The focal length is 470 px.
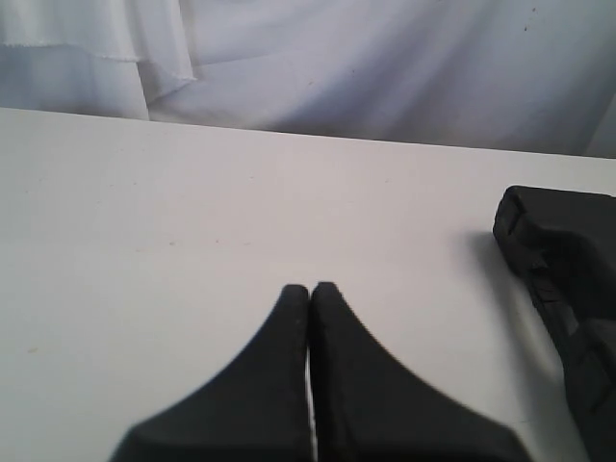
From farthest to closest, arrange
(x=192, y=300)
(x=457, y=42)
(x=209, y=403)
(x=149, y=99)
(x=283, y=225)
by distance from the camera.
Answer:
(x=149, y=99) → (x=457, y=42) → (x=283, y=225) → (x=192, y=300) → (x=209, y=403)

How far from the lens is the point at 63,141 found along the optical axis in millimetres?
633

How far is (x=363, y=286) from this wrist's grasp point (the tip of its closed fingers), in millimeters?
303

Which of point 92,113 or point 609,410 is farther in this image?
point 92,113

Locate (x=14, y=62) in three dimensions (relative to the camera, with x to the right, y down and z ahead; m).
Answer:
(-0.476, -0.241, 0.782)

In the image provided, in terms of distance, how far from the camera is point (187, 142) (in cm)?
64.7

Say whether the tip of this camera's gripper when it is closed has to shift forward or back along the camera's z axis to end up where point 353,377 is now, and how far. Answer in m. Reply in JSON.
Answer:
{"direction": "back", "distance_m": 0.046}

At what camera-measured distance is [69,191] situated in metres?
0.526

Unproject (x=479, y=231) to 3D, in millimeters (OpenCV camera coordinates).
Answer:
(182, 23, 500)

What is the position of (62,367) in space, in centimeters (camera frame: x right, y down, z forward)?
(-16.9, 10.9, 33.2)

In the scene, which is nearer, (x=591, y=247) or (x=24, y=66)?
(x=591, y=247)

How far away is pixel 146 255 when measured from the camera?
1.439ft

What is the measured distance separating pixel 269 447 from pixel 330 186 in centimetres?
51.8

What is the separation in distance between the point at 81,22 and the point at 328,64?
39.4 cm

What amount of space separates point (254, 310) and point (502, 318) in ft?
0.670

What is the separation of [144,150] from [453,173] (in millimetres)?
401

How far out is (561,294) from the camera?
384mm

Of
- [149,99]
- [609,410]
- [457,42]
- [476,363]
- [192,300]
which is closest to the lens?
[609,410]

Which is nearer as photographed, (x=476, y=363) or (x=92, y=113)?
(x=476, y=363)

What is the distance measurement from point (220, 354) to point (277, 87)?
584 millimetres

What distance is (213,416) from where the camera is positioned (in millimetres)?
60

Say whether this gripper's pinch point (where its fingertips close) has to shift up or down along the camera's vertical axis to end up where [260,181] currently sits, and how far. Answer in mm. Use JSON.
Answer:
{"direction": "up", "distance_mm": 66}

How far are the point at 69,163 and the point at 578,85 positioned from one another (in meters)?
0.796

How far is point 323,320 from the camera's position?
0.095m

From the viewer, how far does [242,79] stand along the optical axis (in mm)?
840

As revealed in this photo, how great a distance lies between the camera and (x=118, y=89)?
0.792 meters

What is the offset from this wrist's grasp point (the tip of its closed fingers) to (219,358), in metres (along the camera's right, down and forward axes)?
(-0.064, 0.076, 0.224)
